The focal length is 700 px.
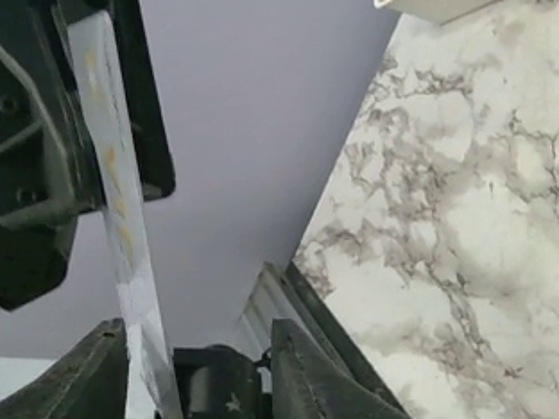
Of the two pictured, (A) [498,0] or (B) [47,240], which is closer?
(B) [47,240]

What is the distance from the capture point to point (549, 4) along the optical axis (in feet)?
1.676

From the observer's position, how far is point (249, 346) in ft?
2.625

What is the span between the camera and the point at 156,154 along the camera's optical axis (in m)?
0.242

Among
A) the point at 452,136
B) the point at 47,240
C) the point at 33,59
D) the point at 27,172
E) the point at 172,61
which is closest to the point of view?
the point at 33,59

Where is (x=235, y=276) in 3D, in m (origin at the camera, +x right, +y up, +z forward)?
(-0.053, -0.080, 0.830)

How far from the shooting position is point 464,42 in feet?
1.956

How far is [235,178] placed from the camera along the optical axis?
0.792 metres

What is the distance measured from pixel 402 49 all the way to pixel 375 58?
0.093 metres

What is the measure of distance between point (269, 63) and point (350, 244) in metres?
0.227

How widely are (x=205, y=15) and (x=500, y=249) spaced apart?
41.0cm

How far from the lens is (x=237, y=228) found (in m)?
0.812

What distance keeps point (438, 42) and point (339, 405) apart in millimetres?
584

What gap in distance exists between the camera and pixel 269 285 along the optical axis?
80.6 cm

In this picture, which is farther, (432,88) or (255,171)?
(255,171)

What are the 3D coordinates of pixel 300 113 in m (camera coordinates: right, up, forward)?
(0.021, 0.105, 0.787)

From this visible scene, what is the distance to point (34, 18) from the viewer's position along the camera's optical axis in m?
0.205

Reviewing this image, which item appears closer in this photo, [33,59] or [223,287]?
[33,59]

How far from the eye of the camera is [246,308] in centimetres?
84.8

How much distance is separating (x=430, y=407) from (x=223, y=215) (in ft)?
1.257

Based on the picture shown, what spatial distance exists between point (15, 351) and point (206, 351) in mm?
371

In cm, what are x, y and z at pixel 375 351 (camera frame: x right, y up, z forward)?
(7.6, -11.5, 56.7)

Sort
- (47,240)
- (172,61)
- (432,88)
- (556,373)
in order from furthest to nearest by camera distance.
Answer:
(172,61) → (432,88) → (556,373) → (47,240)
